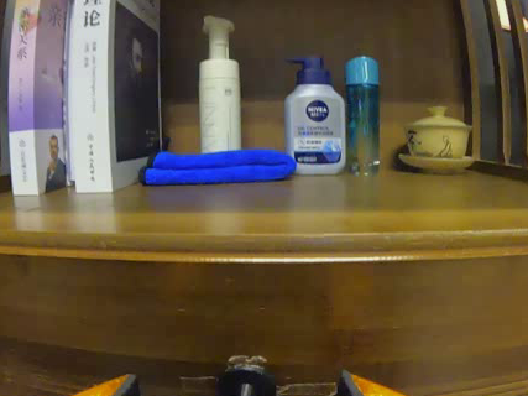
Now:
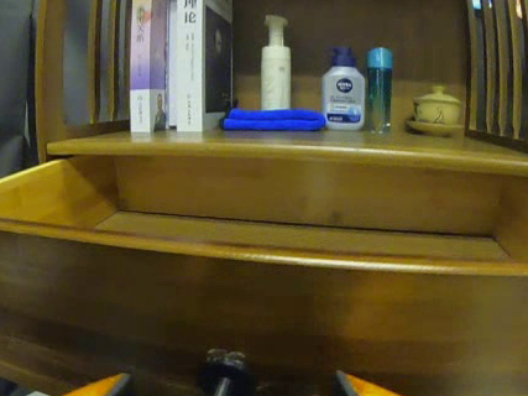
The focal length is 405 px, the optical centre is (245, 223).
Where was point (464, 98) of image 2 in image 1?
[467, 121]
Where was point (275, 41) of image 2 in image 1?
[217, 53]
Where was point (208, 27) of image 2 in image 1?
[120, 34]
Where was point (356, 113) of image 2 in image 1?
[335, 149]
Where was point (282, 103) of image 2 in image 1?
[230, 141]
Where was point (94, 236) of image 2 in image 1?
moved
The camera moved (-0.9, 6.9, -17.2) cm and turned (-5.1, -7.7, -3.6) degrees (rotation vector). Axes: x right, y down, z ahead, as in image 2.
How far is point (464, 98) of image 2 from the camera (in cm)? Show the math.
In image 1: (467, 121)
Lens distortion: too large to triangulate
Estimated depth: about 58.9 cm
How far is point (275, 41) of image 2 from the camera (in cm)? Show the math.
In image 1: (217, 53)
Lens distortion: too large to triangulate
Estimated depth: about 55.0 cm
